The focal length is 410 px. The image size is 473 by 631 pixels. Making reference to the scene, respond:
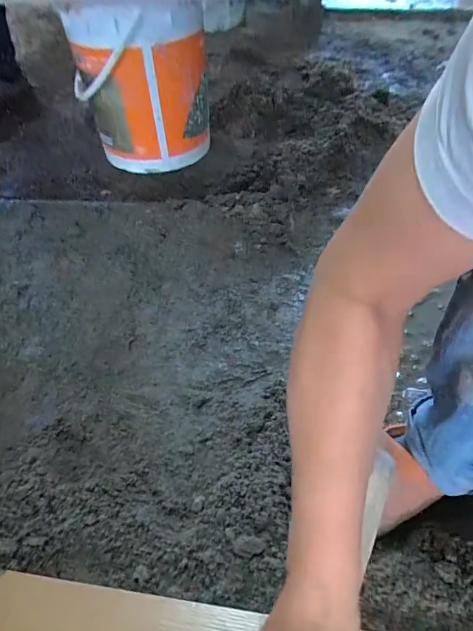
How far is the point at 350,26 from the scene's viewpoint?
62.12 inches

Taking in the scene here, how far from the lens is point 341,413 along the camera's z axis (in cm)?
28.8

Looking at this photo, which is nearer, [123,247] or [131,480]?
[131,480]

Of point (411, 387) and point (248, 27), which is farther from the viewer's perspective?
point (248, 27)

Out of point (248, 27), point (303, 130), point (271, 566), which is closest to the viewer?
point (271, 566)

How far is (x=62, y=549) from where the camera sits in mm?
428

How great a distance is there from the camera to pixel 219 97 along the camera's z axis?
3.555 ft

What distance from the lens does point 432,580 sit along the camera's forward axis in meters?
0.394

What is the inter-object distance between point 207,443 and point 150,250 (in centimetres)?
41.3

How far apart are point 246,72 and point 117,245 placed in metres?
0.649

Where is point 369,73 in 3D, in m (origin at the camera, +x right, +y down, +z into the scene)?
(0.418, -0.756, 1.309)

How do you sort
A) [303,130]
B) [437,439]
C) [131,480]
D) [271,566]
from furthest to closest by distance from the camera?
[303,130], [131,480], [271,566], [437,439]

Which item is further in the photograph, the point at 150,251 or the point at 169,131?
the point at 169,131

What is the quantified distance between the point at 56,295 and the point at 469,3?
1.822 meters

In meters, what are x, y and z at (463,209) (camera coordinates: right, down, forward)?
(0.112, -0.052, 0.206)

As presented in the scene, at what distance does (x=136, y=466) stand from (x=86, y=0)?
30.30 inches

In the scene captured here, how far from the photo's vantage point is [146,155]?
3.135ft

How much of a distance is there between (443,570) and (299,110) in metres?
1.003

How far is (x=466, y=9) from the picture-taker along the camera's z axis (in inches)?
61.59

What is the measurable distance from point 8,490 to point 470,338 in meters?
0.502

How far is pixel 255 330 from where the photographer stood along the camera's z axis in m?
0.695

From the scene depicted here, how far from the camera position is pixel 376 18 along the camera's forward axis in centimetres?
160.8

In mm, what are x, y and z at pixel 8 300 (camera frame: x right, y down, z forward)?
(-413, -27, 757)
